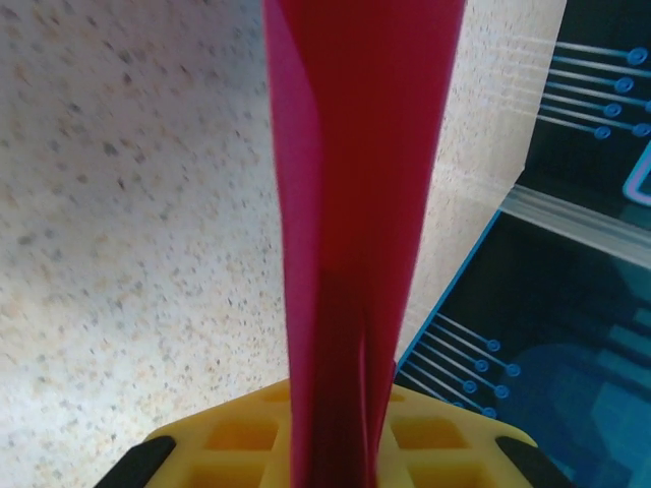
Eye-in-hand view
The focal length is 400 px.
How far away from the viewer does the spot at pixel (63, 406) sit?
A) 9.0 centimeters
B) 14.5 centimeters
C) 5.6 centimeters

B)

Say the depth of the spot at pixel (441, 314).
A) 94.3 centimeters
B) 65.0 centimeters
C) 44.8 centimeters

B)

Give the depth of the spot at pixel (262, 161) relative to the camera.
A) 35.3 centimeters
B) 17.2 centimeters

B)

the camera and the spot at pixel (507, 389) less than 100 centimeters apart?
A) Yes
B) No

A)

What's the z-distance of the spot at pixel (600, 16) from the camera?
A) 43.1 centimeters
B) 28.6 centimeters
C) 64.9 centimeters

A)

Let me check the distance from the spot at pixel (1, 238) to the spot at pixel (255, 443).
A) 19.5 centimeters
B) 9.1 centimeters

B)

